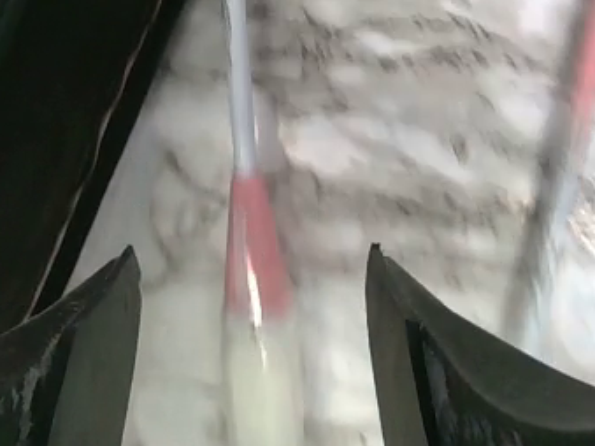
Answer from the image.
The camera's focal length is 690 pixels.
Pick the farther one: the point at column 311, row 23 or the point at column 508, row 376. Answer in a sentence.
The point at column 311, row 23 is the more distant one.

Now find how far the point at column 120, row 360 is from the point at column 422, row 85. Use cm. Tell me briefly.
Roughly 12.0 cm in a straight line.

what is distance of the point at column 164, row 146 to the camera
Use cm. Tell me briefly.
Roughly 22.4 cm.

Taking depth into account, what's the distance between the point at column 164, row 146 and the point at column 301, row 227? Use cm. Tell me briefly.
About 5.2 cm, straight-line.

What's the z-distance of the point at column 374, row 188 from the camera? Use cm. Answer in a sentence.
It's roughly 21.7 cm from the lens.

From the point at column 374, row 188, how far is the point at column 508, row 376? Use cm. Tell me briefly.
About 13.5 cm.

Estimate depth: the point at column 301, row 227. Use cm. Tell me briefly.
22.7 cm or so.

